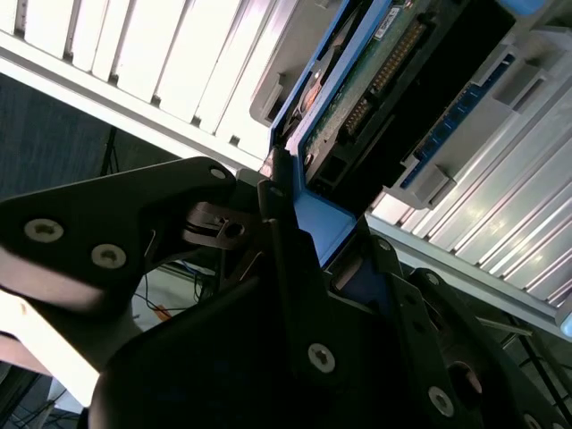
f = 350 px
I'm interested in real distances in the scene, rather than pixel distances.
Operator: How far from pixel column 419, row 35 is pixel column 218, row 211?
Robot: about 3.1in
Operator: What's the distance to pixel column 449, row 324 from the camera position?
Robot: about 4.2in
Operator: camera to pixel column 89, row 297 distance pls
Robot: about 2.5in
Operator: Is pixel column 218, row 211 more than 6in from where the picture was taken?
Robot: no
Operator: Depth reading at pixel column 419, row 35?
Robot: about 4.0in
Operator: Compute the norm of the vector from pixel column 449, row 324 to pixel column 176, row 89.
Robot: about 11.6in
Operator: From where the camera sits, does pixel column 113, row 305 lie nearer than pixel column 28, row 154?
Robot: yes
Operator: How far from pixel column 113, row 305 is pixel column 89, row 297?
Robot: about 0.2in
